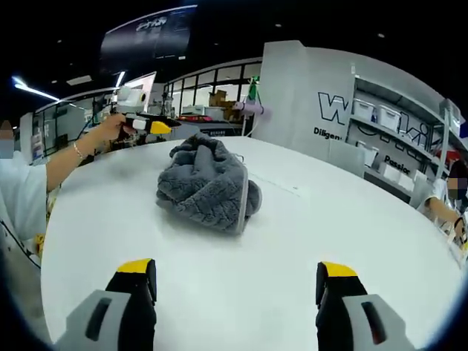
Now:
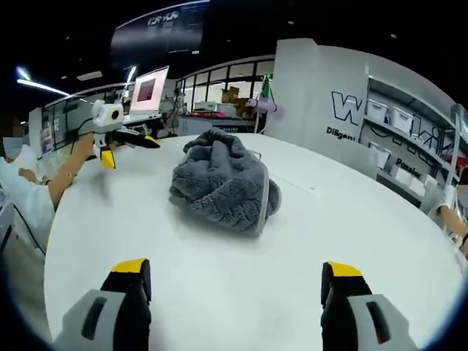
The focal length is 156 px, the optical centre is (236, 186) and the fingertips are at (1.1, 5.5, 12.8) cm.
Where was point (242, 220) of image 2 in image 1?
[223, 219]
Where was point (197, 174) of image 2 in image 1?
[180, 177]
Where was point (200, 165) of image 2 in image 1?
[183, 169]
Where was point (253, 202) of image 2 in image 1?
[232, 202]
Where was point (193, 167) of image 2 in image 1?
[177, 171]
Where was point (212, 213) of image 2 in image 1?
[195, 213]
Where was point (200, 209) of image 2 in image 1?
[183, 210]
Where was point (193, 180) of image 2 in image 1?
[176, 184]
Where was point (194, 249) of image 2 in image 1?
[179, 248]
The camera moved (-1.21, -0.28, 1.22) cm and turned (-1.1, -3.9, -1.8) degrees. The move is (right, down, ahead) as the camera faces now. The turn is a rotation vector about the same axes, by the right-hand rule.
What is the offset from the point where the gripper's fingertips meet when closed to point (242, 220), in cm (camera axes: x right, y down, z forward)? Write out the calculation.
Match in image 1: (223, 219)
Lens distortion: small
With the camera's turn undone = (223, 219) rotated by (1.1, 3.9, 1.8) degrees = (233, 216)
Parallax in x = 233 − 242 = -9 px, too small to triangulate
Estimated depth ≈ 19.3 cm
Right of the camera = (x − centre x) × depth ÷ focal length = (242 − 236) × 19.3 ÷ 156 = 0.7 cm
Down from the camera = (y − centre y) × depth ÷ focal length = (220 − 186) × 19.3 ÷ 156 = 4.2 cm
Offset = (right, down, depth) − fingertips = (0.7, 4.2, 19.3) − (1.1, 5.5, 12.8) = (-0.4, -1.3, 6.5) cm
Between the fingers? no
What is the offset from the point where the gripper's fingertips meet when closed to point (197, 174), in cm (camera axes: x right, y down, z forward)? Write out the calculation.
Match in image 1: (180, 177)
Lens distortion: small
With the camera's turn undone = (180, 177) rotated by (1.1, 3.9, 1.8) degrees = (192, 173)
Parallax in x = 192 − 197 = -5 px, too small to triangulate
Estimated depth ≈ 21.0 cm
Right of the camera ≈ -5.3 cm
Down from the camera ≈ -1.8 cm
Offset = (right, down, depth) − fingertips = (-5.3, -1.8, 21.0) − (1.1, 5.5, 12.8) = (-6.4, -7.3, 8.2) cm
Between the fingers? no
